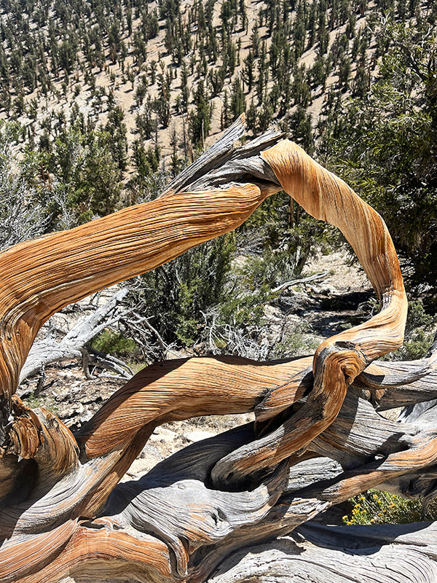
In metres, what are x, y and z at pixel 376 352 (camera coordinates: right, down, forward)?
(0.77, 0.30, 2.24)

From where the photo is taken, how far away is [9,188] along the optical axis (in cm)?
777

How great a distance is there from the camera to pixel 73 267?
1.77 m

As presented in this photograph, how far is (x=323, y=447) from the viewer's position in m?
2.53

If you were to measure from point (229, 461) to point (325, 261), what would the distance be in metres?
17.2

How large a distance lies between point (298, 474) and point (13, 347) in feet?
5.67

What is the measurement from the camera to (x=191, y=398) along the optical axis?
212cm

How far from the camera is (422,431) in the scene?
2.71 meters

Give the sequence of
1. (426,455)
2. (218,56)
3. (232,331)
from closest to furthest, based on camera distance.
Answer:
(426,455)
(232,331)
(218,56)

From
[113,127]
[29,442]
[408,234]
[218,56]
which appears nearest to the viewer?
[29,442]

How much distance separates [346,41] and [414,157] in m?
34.3

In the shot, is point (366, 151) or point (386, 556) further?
point (366, 151)

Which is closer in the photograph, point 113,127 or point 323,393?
point 323,393

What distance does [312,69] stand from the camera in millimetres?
37188

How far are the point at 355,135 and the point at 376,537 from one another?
488 inches

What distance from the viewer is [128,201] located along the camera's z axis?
14195 millimetres

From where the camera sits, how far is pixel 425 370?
2.46 metres

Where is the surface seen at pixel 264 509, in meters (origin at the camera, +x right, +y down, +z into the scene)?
(0.23, 1.08, 2.27)

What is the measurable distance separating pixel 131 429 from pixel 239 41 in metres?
48.3

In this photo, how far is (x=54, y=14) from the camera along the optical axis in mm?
64125

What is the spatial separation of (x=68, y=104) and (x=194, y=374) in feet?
144

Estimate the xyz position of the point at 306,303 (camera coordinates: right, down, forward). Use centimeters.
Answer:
(241, 33, 1261)

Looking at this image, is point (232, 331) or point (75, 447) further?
point (232, 331)
